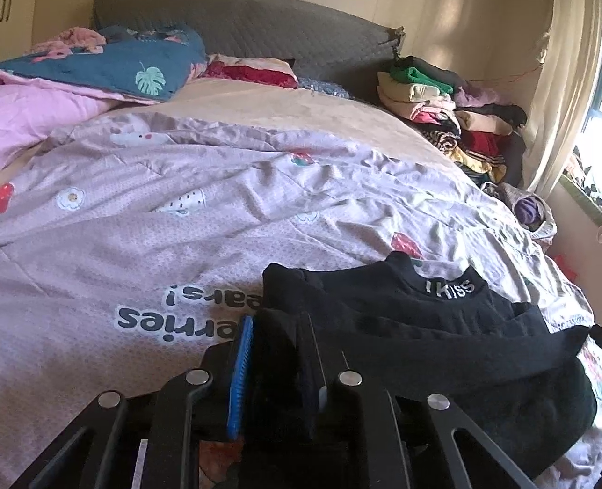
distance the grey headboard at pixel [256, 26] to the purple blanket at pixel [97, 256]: 72.0 inches.
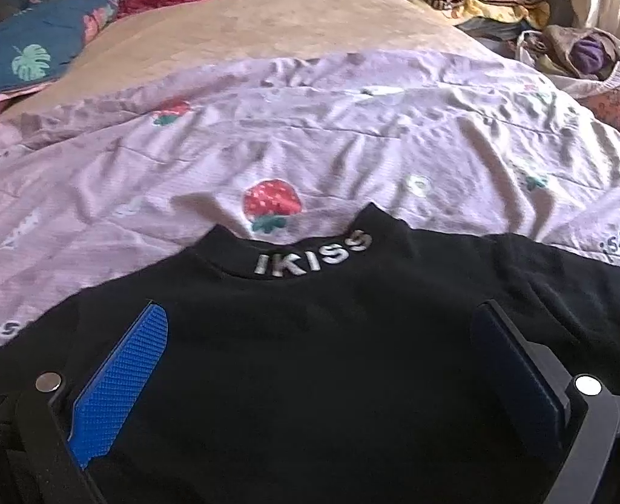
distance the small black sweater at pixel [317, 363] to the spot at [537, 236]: 9.0 inches.
